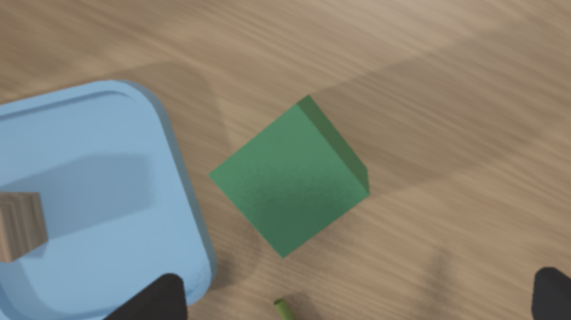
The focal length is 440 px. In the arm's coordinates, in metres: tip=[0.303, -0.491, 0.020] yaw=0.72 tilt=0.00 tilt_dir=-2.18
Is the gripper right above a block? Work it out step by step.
Block: pixel (1, 226)
Spot straight below the gripper: (356, 194)
Error right in the picture: about -0.156 m
Error up in the picture: about -0.002 m
Picture right, in the arm's axes = (cos(yaw), sin(yaw)) = (cos(0.72), sin(0.72)) = (0.752, 0.659)
Picture up, in the arm's axes = (-sin(yaw), cos(yaw)) = (-0.659, 0.752)
Move = error right * picture right + error up * picture up = -0.156 * (0.752, 0.659) + (-0.002) * (-0.659, 0.752) = (-0.116, -0.104) m
Target = tip + move = (0.303, -0.491) + (-0.116, -0.104) = (0.187, -0.595) m
Distance to move = sqrt((-0.116)^2 + (-0.104)^2) = 0.156 m
Lined up (within 0.02 m)? 0.156 >= 0.02, so no
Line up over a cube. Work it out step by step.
Cube: pixel (294, 178)
Spot straight below the gripper: (356, 194)
Error right in the picture: about -0.023 m
Error up in the picture: about 0.020 m
Picture right, in the arm's axes = (cos(yaw), sin(yaw)) = (cos(0.72), sin(0.72)) = (0.752, 0.659)
Picture up, in the arm's axes = (-sin(yaw), cos(yaw)) = (-0.659, 0.752)
Move = error right * picture right + error up * picture up = -0.023 * (0.752, 0.659) + 0.020 * (-0.659, 0.752) = (-0.030, 0.000) m
Target = tip + move = (0.303, -0.491) + (-0.030, 0.000) = (0.273, -0.491) m
Distance to move = sqrt((-0.030)^2 + 0.000^2) = 0.030 m
Lined up before the move (within 0.02 m)? 0.030 >= 0.02, so no
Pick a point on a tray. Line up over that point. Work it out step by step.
Tray: pixel (88, 203)
Spot straight below the gripper: (356, 194)
Error right in the picture: about -0.132 m
Error up in the picture: about -0.001 m
Picture right, in the arm's axes = (cos(yaw), sin(yaw)) = (cos(0.72), sin(0.72)) = (0.752, 0.659)
Picture up, in the arm's axes = (-sin(yaw), cos(yaw)) = (-0.659, 0.752)
Move = error right * picture right + error up * picture up = -0.132 * (0.752, 0.659) + (-0.001) * (-0.659, 0.752) = (-0.099, -0.088) m
Target = tip + move = (0.303, -0.491) + (-0.099, -0.088) = (0.204, -0.579) m
Distance to move = sqrt((-0.099)^2 + (-0.088)^2) = 0.132 m
Lined up before the move (within 0.02 m)? 0.132 >= 0.02, so no
